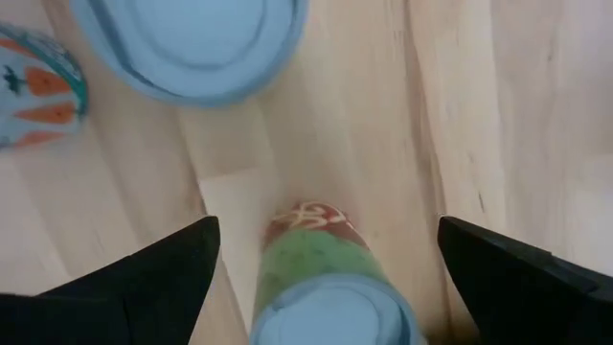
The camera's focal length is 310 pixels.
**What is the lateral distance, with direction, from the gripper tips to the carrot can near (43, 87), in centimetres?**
Left: 12.4 centimeters.

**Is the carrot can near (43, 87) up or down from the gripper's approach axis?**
Up.

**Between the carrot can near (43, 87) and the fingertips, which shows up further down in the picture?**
The fingertips.

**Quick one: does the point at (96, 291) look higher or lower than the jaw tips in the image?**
Lower.

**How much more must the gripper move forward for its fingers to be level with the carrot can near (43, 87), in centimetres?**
4.2 centimeters.

